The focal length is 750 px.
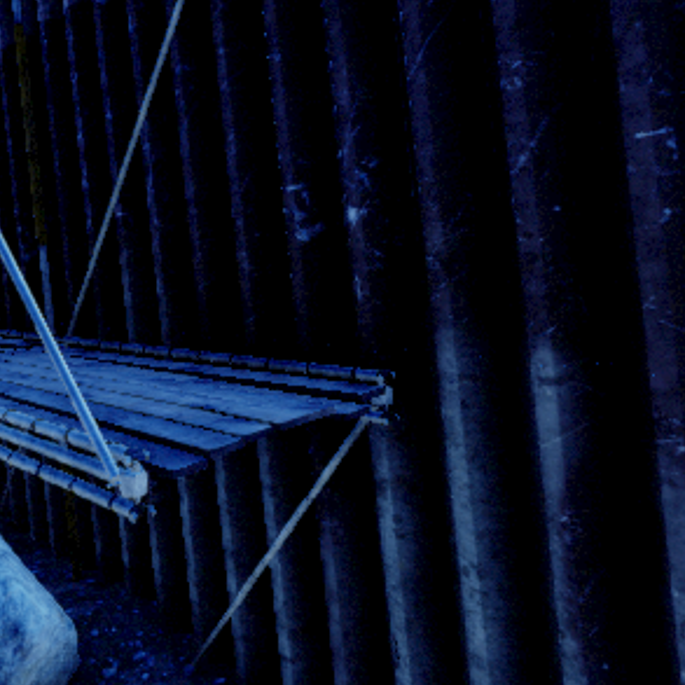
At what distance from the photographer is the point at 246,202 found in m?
4.68

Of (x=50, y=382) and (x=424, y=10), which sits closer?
(x=424, y=10)

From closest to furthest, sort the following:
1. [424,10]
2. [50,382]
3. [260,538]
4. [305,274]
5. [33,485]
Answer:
[424,10] < [305,274] < [50,382] < [260,538] < [33,485]

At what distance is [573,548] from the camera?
142 inches

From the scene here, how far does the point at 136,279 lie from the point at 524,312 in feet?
11.0

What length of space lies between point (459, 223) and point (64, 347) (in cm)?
421

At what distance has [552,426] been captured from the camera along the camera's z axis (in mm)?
3545

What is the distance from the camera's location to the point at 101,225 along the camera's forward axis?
19.8 ft

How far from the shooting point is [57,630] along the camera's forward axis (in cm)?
542

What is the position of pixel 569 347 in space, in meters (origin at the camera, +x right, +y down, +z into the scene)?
(0.96, -0.02, 3.46)

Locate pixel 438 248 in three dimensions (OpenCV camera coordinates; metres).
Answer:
(0.45, -0.48, 3.74)

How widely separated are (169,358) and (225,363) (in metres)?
0.60

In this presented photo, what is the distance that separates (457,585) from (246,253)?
2206mm

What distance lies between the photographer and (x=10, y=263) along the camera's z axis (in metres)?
3.34

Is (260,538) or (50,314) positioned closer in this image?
(260,538)

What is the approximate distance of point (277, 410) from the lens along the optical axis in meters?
3.54

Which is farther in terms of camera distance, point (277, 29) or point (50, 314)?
point (50, 314)

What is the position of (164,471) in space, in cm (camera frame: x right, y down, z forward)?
(-71, 48, 297)

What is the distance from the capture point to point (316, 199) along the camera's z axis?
171 inches

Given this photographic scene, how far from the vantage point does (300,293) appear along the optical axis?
4464mm

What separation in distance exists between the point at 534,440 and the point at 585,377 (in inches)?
15.6

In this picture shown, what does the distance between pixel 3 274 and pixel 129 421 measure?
4.83m

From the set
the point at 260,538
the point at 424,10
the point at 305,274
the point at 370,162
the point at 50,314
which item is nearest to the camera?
the point at 424,10
